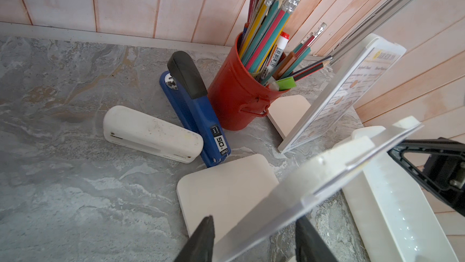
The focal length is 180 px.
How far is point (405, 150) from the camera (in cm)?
21.8
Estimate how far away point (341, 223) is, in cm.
35.5
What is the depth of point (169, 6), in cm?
28.1
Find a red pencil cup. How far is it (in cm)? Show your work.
Pixel: (241, 100)
Opposite edges: (221, 67), (262, 116)
Apparent size = sqrt((262 - 221)^2 + (116 - 67)^2) = 64 px
True size: about 8.5 cm
Depth = focal length * true size / apparent size = 180 * 8.5 / 64 = 23.9 cm
